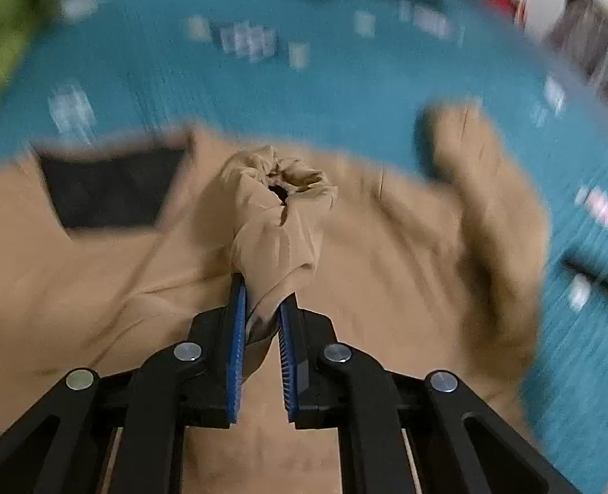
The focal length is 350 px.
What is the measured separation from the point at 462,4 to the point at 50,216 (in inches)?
47.13

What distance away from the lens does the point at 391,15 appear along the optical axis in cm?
59.5

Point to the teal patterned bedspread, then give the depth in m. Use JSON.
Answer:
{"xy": [318, 99], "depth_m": 0.362}

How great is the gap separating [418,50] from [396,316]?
497 mm

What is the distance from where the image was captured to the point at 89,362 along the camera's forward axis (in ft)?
0.547

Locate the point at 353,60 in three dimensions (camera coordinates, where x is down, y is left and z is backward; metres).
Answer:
(-0.256, -0.076, -0.434)

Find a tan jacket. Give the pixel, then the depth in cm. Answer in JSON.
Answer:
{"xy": [46, 315], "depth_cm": 17.0}

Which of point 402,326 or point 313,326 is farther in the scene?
point 402,326

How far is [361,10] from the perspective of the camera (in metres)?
0.562

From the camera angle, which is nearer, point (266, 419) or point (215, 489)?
point (215, 489)

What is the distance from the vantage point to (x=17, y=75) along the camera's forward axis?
26.9cm

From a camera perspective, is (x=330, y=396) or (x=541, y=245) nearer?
(x=330, y=396)

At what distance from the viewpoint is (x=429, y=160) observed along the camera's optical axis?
1.177 feet

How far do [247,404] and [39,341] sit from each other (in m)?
0.131

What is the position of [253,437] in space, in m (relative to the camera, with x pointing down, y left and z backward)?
(0.109, 0.025, -0.176)

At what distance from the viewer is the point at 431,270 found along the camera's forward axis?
0.261 meters

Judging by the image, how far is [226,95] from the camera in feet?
1.081

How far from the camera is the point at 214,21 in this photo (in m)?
0.407

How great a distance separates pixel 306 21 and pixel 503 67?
19.32 inches
